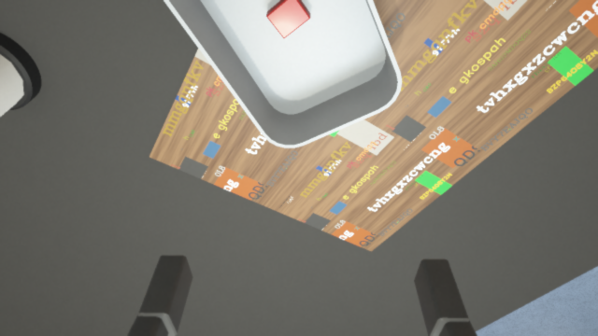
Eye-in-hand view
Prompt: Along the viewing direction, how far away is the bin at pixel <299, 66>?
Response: I'd estimate 39.3 centimetres.

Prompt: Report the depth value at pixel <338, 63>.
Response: 39.0 centimetres.

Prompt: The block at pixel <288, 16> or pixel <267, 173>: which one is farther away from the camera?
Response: The more distant is pixel <267, 173>.

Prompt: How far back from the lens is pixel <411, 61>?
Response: The depth is 39.1 centimetres.

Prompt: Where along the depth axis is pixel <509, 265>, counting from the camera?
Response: About 63.2 centimetres from the camera.

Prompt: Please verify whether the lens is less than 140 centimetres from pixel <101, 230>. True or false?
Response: True

